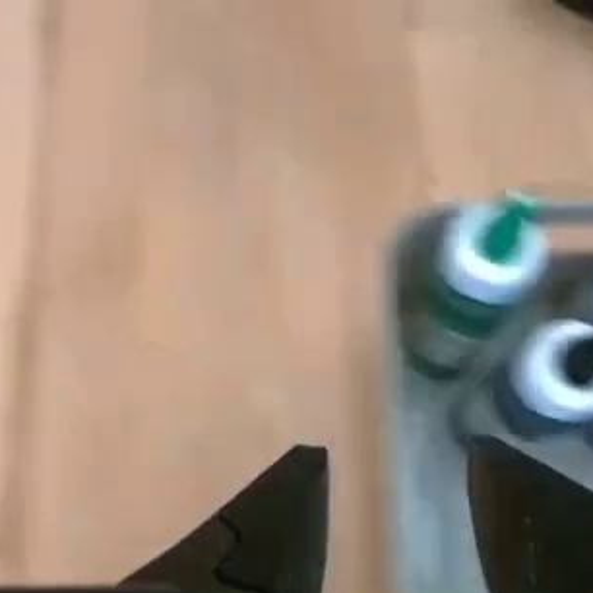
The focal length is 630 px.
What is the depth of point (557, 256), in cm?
24.7
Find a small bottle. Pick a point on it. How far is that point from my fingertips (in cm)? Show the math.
Where the fingertips would meet: at (398, 457), depth ≈ 10.9 cm
Small bottle: at (493, 249), depth ≈ 18.6 cm
Ahead = object depth − fingertip depth = 18.6 − 10.9 = 7.7 cm
Right of the fingertips ≈ 3.6 cm
Down from the fingertips ≈ -4.9 cm
Straight-line distance = √(ahead² + right² + down²) = √(7.7² + 3.6² + (-4.9)²) = 9.8 cm
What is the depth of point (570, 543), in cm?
6.9
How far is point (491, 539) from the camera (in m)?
0.093
